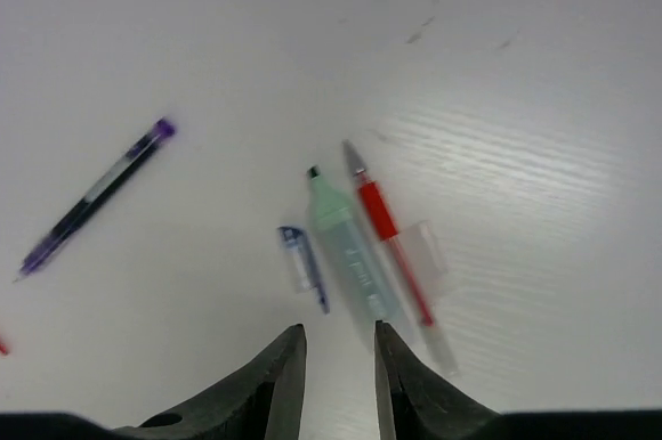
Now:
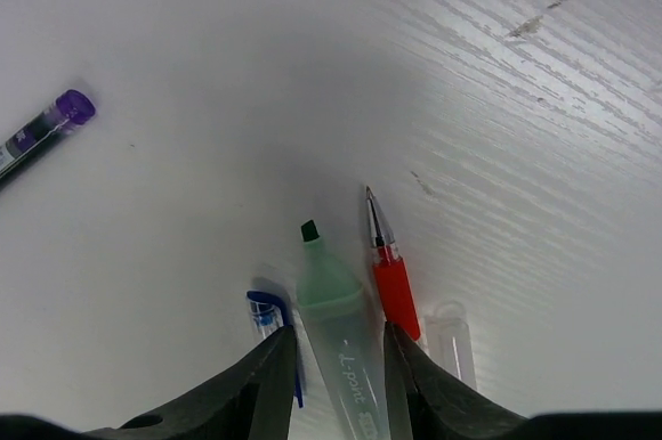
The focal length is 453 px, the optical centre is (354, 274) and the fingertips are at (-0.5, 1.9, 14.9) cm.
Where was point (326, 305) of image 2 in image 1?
[329, 217]
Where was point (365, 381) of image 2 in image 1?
[369, 267]
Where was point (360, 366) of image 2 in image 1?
[363, 257]
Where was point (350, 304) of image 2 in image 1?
[346, 213]
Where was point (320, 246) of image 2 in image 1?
[321, 180]
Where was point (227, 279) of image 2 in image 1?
[261, 221]
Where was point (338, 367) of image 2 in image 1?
[345, 262]
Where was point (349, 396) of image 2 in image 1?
[357, 284]
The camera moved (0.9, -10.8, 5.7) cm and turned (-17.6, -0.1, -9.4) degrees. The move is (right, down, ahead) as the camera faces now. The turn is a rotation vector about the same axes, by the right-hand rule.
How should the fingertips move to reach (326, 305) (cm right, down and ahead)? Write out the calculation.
Same point in image 1: (329, 217)
Lens distortion: small
Without the rotation = (329, 217) rotated by (17.6, 0.1, 9.4) degrees = (350, 62)
Disparity in y = 62 - 305 = -243 px
Pixels from centre = 62 - 274 = -212 px
Depth = (focal length × move down - pixels from centre × move ahead) / disparity = (453 × (-10.8) - (-212) × 5.7) / (-243) = (-4892.4 - (-1208.4)) / (-243) = -3684 / (-243) = 15.2 cm
Right of the camera = (x - centre x) × depth / focal length = (326 - 354) × 15.2 / 453 = -0.9 cm
Down from the camera = (y - centre y) × depth / focal length = (305 - 274) × 15.2 / 453 = 1.0 cm
From the fingertips = (right, down, depth) - fingertips = (-0.9, 1.0, 15.2) - (-0.5, 1.9, 14.9) = (-0.4, -0.9, 0.3) cm
Between the fingers? maybe
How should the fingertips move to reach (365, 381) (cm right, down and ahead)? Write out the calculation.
Same point in image 1: (369, 267)
Lens distortion: small
Without the rotation = (369, 267) rotated by (17.6, 0.1, 9.4) degrees = (383, 126)
Disparity in y = 126 - 381 = -255 px
Pixels from centre = 126 - 274 = -148 px
Depth = (focal length × move down - pixels from centre × move ahead) / disparity = (453 × (-10.8) - (-148) × 5.7) / (-255) = (-4892.4 - (-843.6)) / (-255) = -4048.8 / (-255) = 15.9 cm
Right of the camera = (x - centre x) × depth / focal length = (365 - 354) × 15.9 / 453 = 0.4 cm
Down from the camera = (y - centre y) × depth / focal length = (381 - 274) × 15.9 / 453 = 3.8 cm
From the fingertips = (right, down, depth) - fingertips = (0.4, 3.8, 15.9) - (-0.5, 1.9, 14.9) = (0.9, 1.9, 1.0) cm
Between the fingers? no
